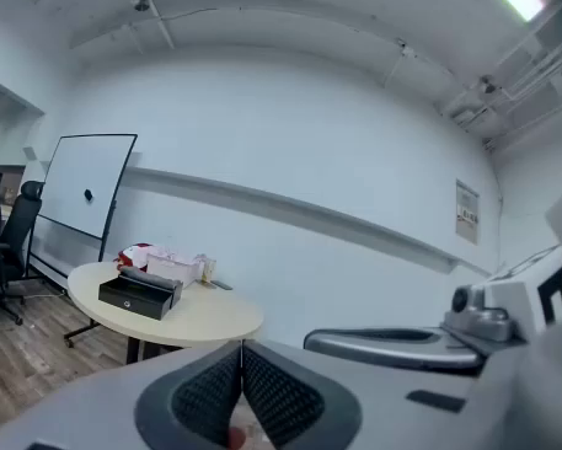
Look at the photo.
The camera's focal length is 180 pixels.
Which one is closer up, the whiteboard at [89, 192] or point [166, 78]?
the whiteboard at [89, 192]
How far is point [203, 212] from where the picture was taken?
1.36 metres
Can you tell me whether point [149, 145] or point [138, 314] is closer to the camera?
point [138, 314]
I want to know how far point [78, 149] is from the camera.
1.06 metres
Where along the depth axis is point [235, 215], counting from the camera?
1.38 metres
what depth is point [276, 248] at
1.38 metres
